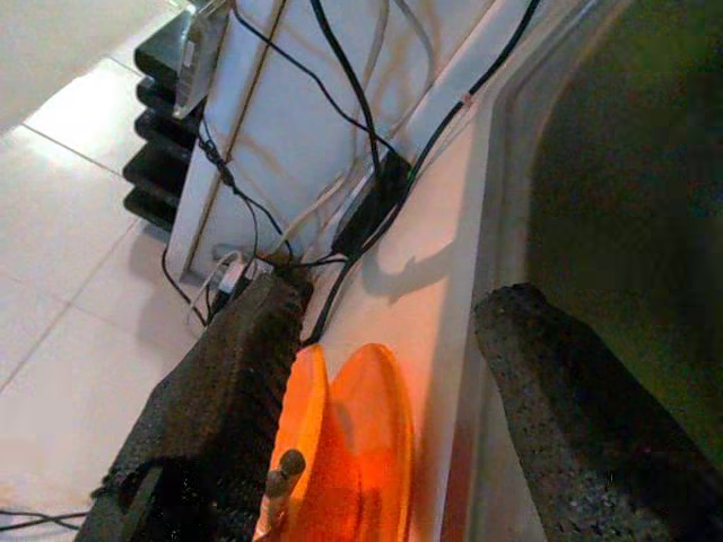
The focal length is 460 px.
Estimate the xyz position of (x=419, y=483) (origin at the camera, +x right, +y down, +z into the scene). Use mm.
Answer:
(28, 103, 214)

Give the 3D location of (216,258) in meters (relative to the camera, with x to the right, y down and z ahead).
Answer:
(-0.254, -0.014, 0.795)

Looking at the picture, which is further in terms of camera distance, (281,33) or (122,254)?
(122,254)

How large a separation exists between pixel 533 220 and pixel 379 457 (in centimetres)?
15.7

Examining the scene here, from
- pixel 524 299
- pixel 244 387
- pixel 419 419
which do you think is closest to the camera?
pixel 244 387

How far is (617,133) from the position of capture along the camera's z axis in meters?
0.28

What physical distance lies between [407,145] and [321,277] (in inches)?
10.44

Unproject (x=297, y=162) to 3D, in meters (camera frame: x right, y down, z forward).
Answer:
(-0.078, -0.128, 0.557)

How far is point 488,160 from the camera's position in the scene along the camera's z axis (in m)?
0.33

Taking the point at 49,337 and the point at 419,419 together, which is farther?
the point at 49,337

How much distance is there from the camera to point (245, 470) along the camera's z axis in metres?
0.07

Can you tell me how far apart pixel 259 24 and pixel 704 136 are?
1.211 ft

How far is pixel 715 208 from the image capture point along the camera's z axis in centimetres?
28.4

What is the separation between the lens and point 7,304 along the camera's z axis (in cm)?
72.6

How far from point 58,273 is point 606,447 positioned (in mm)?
904

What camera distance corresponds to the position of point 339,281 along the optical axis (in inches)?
20.45

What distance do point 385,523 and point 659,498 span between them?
17.7 centimetres

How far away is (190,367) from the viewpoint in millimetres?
71

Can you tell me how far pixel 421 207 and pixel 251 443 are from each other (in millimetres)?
370

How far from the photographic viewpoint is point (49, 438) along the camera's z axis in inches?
26.42

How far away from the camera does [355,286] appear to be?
502mm

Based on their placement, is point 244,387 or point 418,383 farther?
point 418,383

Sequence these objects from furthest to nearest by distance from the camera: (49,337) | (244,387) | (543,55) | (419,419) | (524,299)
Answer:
1. (49,337)
2. (543,55)
3. (419,419)
4. (524,299)
5. (244,387)
